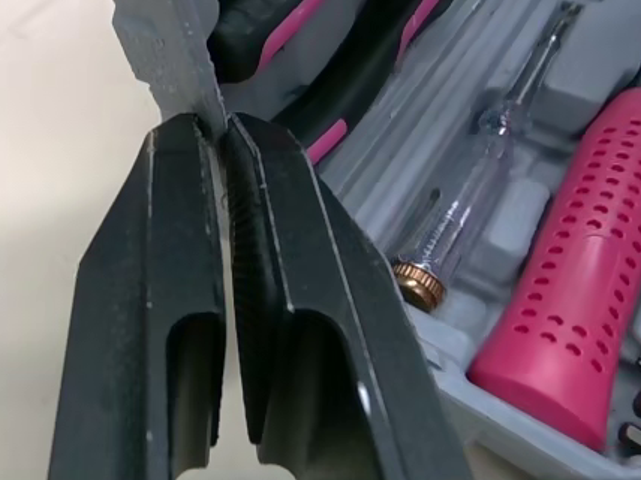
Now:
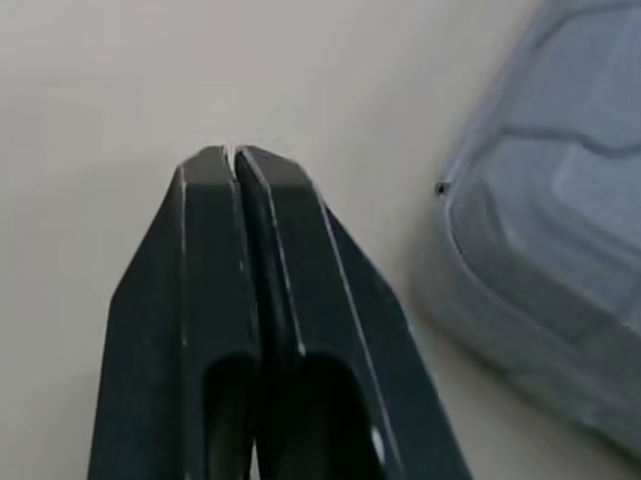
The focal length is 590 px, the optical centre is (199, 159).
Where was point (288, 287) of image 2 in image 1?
on the gripper
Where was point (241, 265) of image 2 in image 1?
on the gripper
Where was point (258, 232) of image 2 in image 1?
on the gripper
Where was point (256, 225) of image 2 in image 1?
on the gripper
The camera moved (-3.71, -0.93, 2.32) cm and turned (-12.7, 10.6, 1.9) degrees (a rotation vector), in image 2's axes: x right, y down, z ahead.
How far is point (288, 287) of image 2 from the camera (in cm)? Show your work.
Same point in image 1: it moves with the camera, so can't triangulate
Depth ≈ 6.1 cm
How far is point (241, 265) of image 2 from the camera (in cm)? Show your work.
Same point in image 1: it moves with the camera, so can't triangulate
Depth ≈ 6.4 cm
